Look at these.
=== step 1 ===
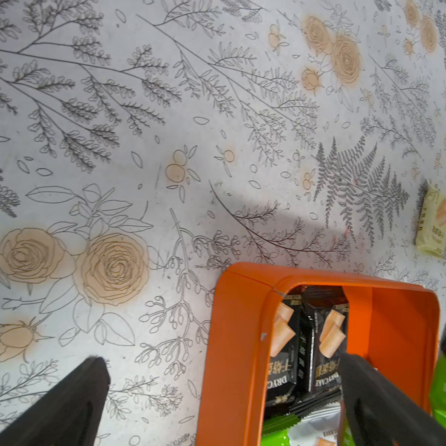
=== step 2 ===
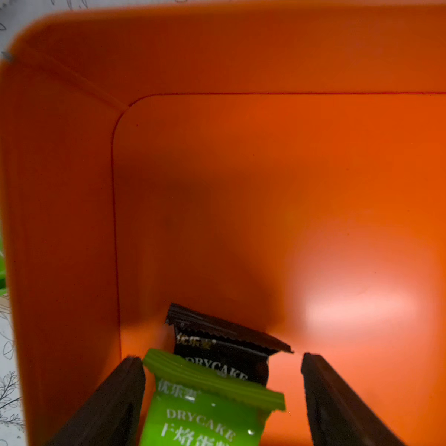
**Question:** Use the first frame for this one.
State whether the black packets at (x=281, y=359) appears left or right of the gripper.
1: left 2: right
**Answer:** 2

